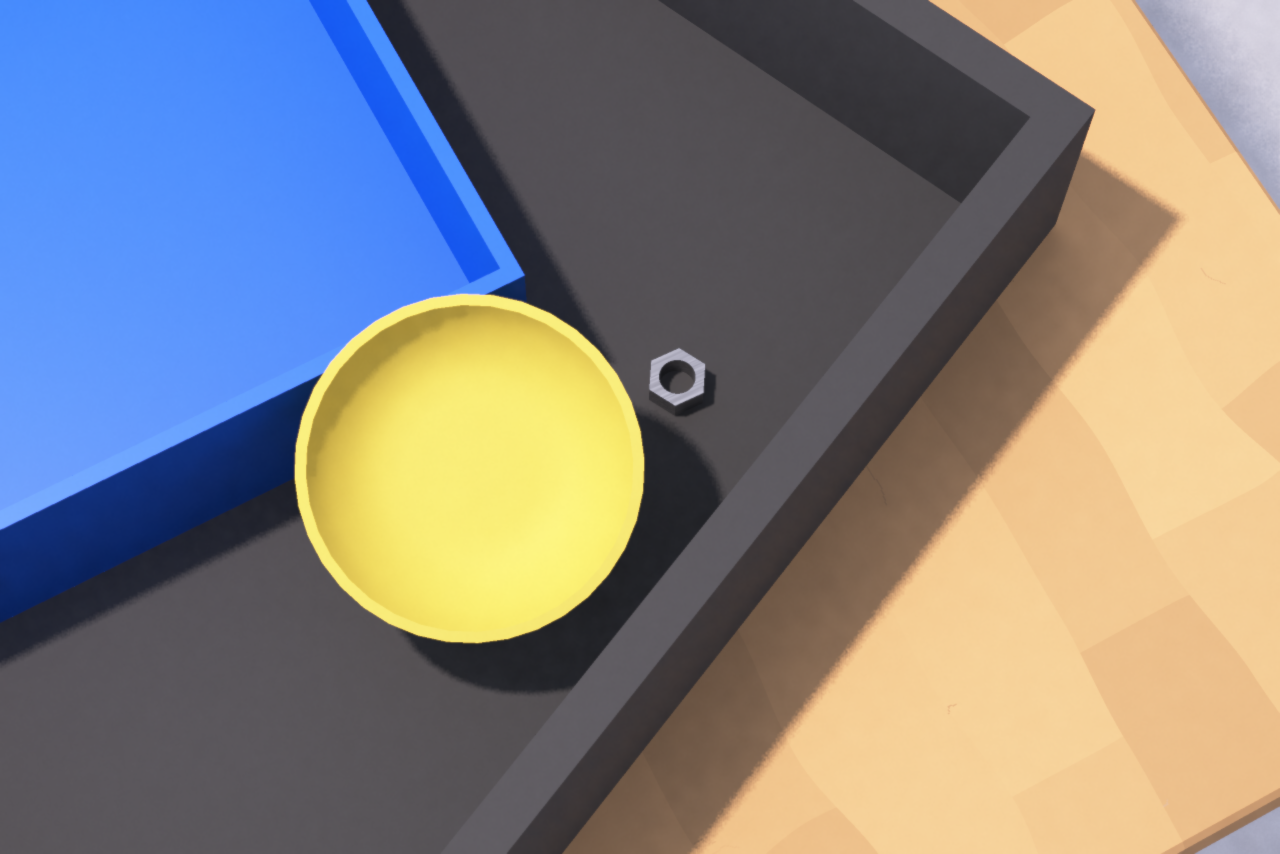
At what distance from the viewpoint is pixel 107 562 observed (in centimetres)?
78.2

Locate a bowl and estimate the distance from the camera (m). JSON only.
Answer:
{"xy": [469, 468], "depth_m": 0.758}

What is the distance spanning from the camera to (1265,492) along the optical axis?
802mm

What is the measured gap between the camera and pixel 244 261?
2.691ft

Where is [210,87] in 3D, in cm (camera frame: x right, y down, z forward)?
(-13.4, -10.6, 84.2)

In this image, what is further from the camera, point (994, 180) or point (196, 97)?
point (196, 97)

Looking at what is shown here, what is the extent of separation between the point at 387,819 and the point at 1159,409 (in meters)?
0.260

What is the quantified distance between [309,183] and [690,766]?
216 millimetres

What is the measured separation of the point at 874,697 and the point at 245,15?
0.958ft

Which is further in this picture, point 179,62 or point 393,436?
point 179,62

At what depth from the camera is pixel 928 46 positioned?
771 mm

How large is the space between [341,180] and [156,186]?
0.186ft

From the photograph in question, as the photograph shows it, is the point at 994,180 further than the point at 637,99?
No

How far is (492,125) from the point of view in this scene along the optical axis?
841 mm

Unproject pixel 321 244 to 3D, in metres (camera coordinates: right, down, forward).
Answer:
(-0.097, -0.056, 0.822)

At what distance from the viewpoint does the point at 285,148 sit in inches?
32.85

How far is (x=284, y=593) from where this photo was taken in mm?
785

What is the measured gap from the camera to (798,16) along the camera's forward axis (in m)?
0.805
